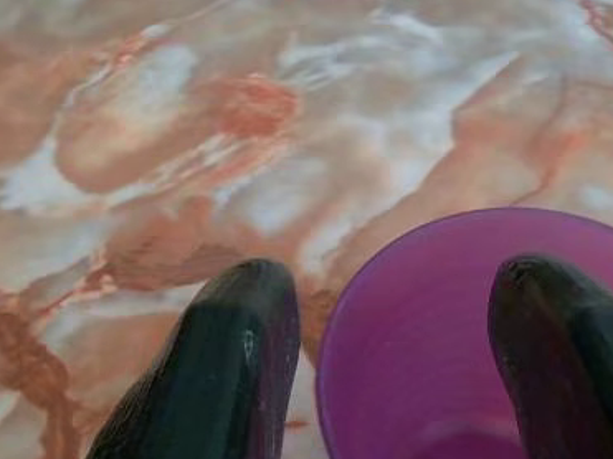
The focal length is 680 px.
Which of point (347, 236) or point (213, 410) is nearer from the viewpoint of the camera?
point (213, 410)

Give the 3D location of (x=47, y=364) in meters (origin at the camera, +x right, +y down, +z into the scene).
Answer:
(-0.083, 0.043, 0.217)

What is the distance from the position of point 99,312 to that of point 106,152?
8.2 centimetres

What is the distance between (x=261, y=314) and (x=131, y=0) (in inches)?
12.73

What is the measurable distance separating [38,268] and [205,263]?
0.060 meters

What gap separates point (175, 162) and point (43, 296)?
0.242 ft

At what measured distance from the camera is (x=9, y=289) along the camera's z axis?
0.780 feet

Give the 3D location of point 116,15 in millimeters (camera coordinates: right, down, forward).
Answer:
(-98, -110, 352)

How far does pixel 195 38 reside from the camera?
0.332 m

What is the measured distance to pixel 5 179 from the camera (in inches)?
10.89

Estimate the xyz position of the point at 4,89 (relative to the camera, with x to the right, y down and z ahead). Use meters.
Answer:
(-0.140, -0.064, 0.317)

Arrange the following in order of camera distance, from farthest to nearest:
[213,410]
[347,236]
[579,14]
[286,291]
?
[579,14], [347,236], [286,291], [213,410]

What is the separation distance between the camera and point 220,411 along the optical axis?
0.063 metres

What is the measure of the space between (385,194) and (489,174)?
41mm

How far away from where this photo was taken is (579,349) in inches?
2.78

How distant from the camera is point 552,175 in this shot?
251 mm

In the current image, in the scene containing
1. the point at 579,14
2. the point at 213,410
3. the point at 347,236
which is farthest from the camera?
the point at 579,14

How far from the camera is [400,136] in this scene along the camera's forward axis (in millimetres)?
273

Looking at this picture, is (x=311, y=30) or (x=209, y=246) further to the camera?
(x=311, y=30)

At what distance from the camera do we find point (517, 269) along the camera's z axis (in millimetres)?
95

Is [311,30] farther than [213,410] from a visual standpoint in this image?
Yes

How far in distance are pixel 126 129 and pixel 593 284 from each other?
24.2cm

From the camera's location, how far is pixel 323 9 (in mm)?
341
